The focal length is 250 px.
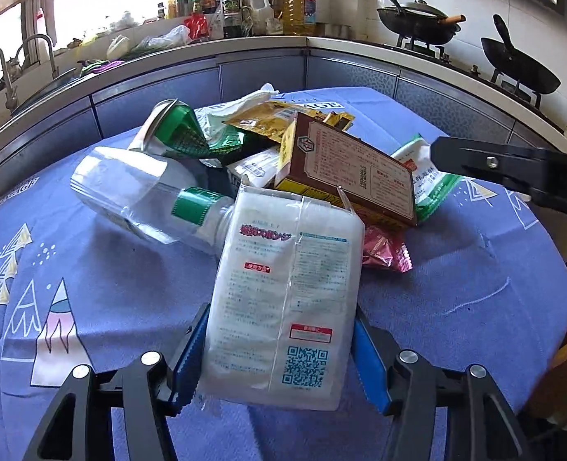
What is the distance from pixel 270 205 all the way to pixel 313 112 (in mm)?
166

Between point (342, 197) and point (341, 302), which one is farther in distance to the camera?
point (342, 197)

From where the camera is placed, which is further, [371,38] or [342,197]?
[371,38]

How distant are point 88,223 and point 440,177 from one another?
35.6 centimetres

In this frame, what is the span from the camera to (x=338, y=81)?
78.5cm

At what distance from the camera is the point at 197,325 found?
0.091 meters

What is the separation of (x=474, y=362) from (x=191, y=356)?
0.631 feet

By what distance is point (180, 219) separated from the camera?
0.532 feet

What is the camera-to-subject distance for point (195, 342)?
0.085m

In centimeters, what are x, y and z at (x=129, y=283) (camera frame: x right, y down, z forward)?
(-12.2, 4.0, 17.2)

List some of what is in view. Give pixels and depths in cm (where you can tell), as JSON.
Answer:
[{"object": "clear plastic bottle", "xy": [144, 198]}, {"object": "white packet", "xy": [285, 301], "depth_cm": 9.9}, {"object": "brown carton", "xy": [354, 173], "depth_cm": 17.6}, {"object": "counter", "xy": [352, 73], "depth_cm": 72.6}]

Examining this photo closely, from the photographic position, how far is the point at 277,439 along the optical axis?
0.108m

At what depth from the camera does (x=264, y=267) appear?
103 mm

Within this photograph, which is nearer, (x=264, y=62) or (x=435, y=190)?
(x=435, y=190)

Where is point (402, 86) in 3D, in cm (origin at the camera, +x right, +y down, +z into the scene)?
(36.2, -44.5, 62.3)

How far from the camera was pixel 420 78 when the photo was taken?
22.23 inches

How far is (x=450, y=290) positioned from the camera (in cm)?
17.3
